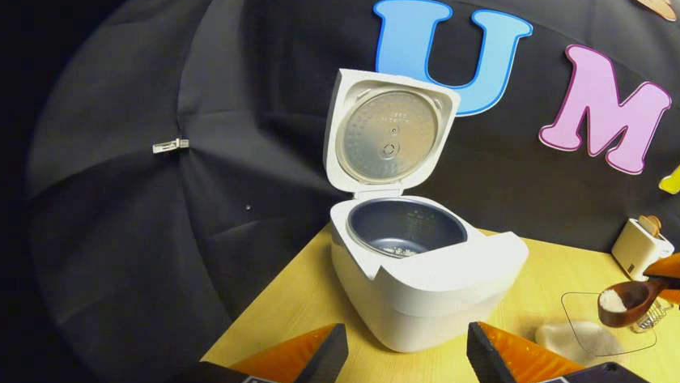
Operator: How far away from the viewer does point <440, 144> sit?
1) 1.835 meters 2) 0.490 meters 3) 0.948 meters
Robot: 2
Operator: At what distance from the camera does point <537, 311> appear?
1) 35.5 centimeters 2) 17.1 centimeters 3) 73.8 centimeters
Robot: 1
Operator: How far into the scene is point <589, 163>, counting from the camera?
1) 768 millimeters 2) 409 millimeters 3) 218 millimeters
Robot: 2
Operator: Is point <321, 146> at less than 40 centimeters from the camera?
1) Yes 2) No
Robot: 2
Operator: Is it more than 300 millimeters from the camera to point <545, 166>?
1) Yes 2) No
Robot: 1
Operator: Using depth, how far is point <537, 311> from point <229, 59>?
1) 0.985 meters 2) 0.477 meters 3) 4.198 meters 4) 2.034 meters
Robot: 1
